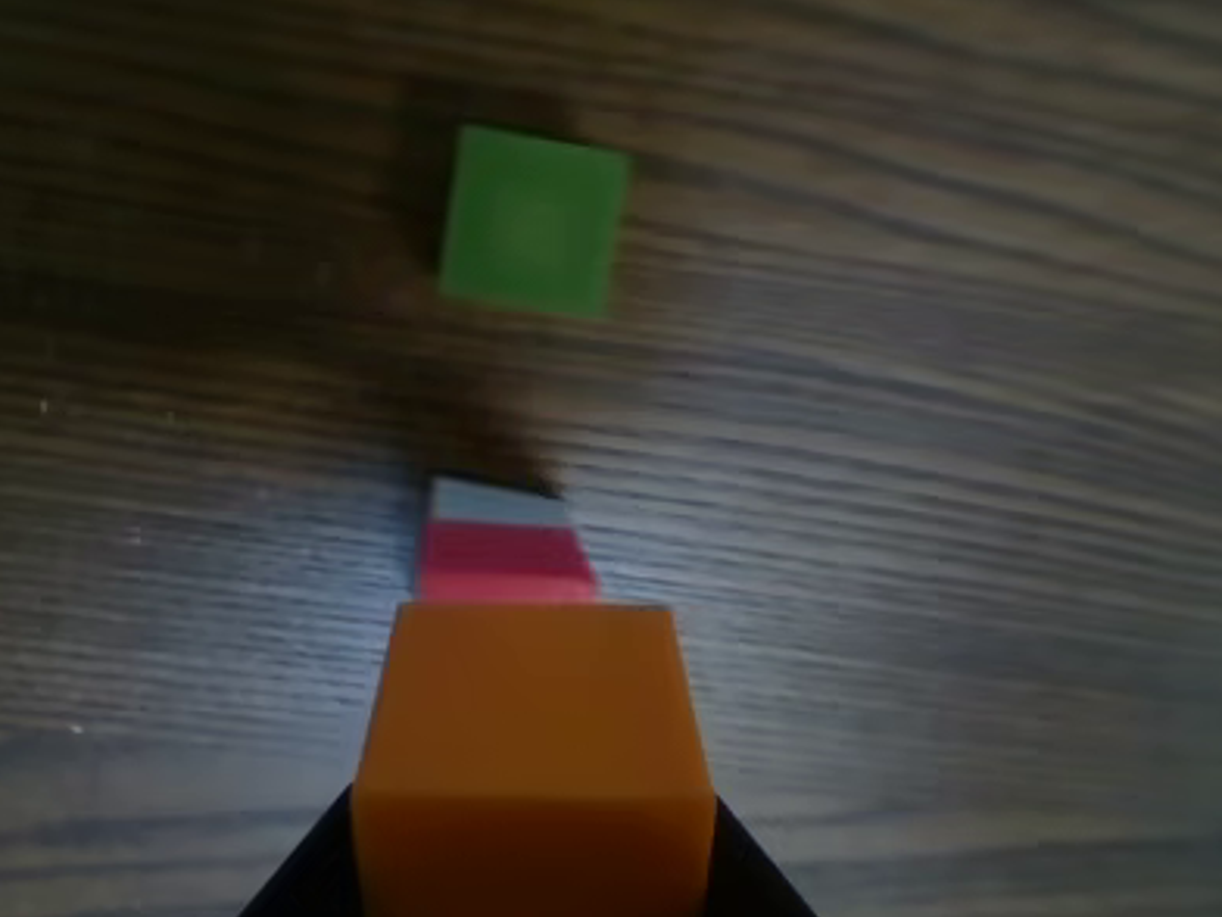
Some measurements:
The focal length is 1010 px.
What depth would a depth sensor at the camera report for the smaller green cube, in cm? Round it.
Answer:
15 cm
